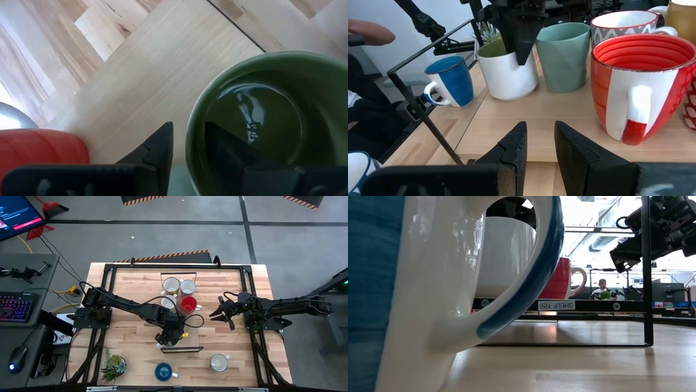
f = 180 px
Which horizontal and vertical shift centers the end effector on the teal mug at 562,54? Tell me briefly.
4.4 centimeters right and 2.5 centimeters up.
Need depth of the teal mug at 562,54 from the camera. Tell me briefly.
The depth is 25.9 centimeters.
